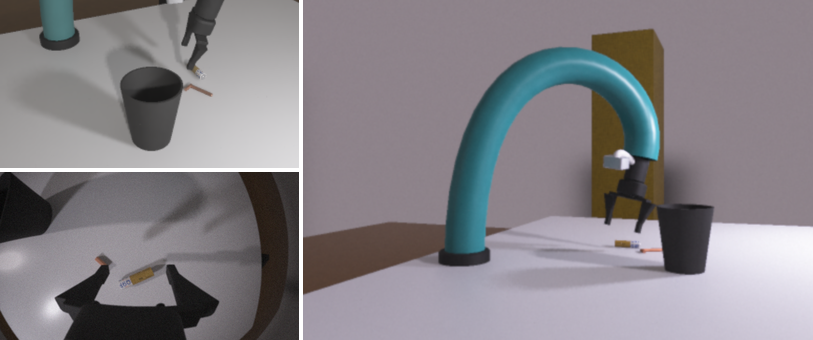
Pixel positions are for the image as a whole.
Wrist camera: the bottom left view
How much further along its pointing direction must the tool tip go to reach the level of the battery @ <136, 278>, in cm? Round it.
2 cm.
